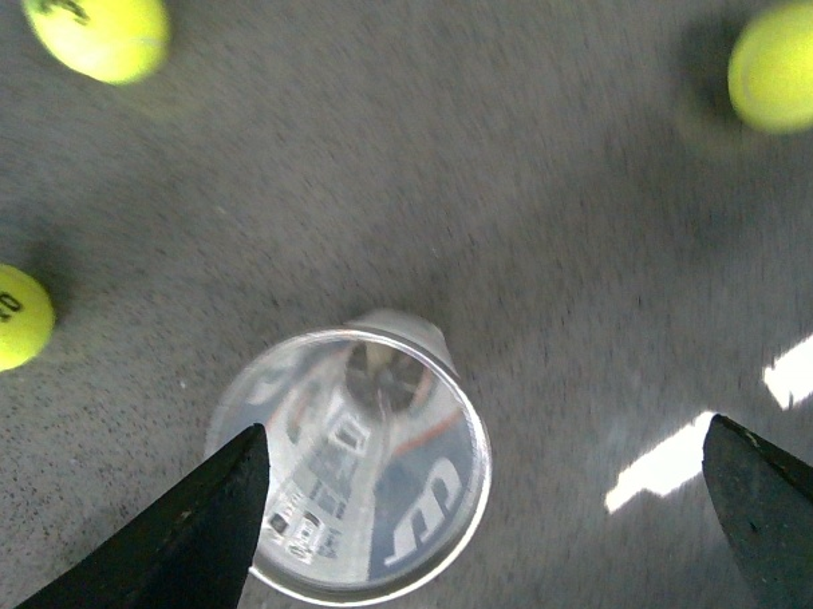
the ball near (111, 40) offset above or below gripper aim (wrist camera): 6.1 cm up
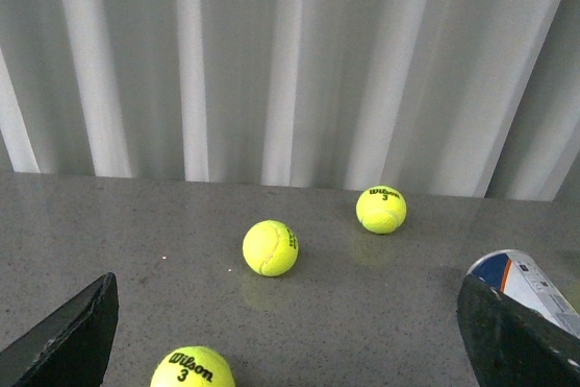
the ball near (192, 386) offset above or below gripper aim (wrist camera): 20.2 cm down
